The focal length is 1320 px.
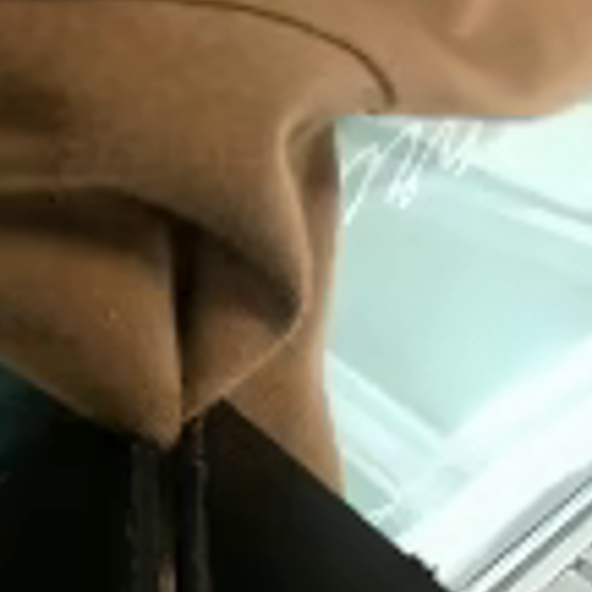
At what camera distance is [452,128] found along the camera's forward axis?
0.242 m

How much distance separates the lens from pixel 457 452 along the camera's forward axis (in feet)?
1.088

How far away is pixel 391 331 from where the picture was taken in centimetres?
26.9

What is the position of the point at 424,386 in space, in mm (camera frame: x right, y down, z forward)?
(28, 20, 295)

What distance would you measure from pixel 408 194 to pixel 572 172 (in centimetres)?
6.4

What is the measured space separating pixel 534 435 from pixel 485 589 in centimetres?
6.0

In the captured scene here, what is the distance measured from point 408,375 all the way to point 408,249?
40 mm

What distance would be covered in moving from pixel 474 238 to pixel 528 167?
1.9 centimetres

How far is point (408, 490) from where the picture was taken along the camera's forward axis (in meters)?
0.320

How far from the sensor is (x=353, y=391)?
270 mm

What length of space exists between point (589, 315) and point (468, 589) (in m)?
0.095

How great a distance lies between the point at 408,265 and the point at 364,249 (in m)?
0.019

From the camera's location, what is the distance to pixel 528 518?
402 mm

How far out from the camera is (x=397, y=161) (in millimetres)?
235

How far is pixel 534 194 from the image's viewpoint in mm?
286

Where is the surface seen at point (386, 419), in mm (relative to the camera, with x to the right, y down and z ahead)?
(19, 27, 290)

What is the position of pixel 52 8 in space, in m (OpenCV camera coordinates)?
(-0.027, -0.032, 0.143)

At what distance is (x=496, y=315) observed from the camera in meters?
0.305
